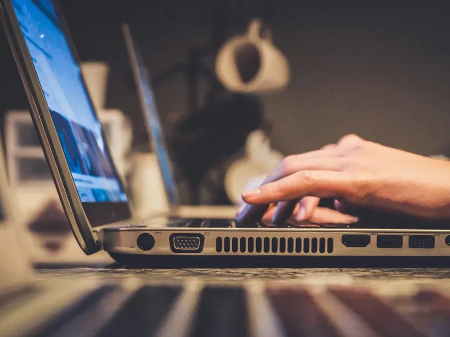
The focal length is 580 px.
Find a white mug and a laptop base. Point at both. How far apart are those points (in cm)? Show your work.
White mug: pixel (252, 62), depth: about 76.1 cm
Laptop base: pixel (291, 260), depth: about 30.2 cm
Gap in the image plane: about 19.3 cm
Depth gap = 76.1 - 30.2 = 45.9 cm
Distance = sqrt(gap in the image plane^2 + depth gap^2) = sqrt(19.3^2 + 45.9^2) = 49.8 cm
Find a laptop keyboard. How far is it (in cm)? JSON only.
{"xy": [252, 224], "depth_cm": 34.5}
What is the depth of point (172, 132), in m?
0.880
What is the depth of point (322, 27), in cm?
87.9
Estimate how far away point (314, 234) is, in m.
0.300
